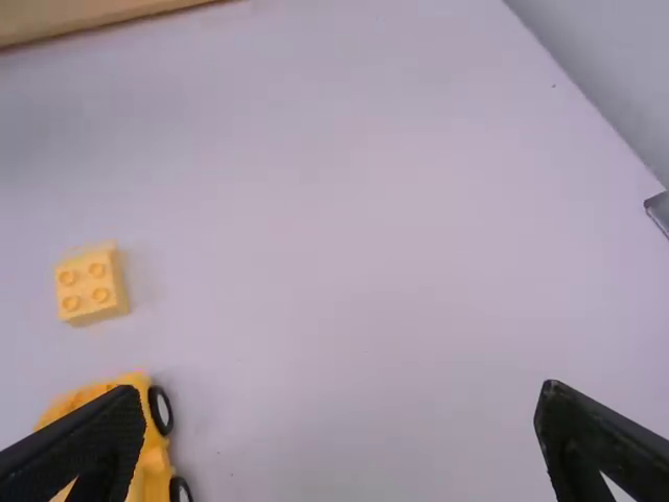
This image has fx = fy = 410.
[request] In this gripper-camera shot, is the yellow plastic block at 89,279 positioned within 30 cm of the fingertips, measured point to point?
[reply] Yes.
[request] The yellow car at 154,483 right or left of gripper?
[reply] Left.
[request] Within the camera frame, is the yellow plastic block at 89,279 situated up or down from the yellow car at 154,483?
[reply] Up.
